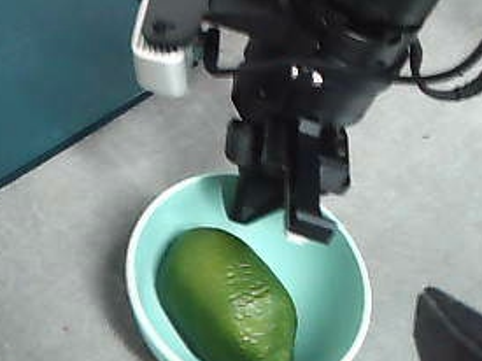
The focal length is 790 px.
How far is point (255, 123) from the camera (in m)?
0.39
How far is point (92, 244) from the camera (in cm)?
45.0
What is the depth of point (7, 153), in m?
0.48
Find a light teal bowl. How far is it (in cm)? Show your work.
Position in the image: (325, 279)
Edge pixels: (130, 245), (357, 347)
Apparent size = √((357 - 130)² + (347 - 245)²) = 249 px
Physical size ≈ 12.0 cm
Depth = focal length · physical size / apparent size = 790 · 12.0 / 249 = 38.1 cm
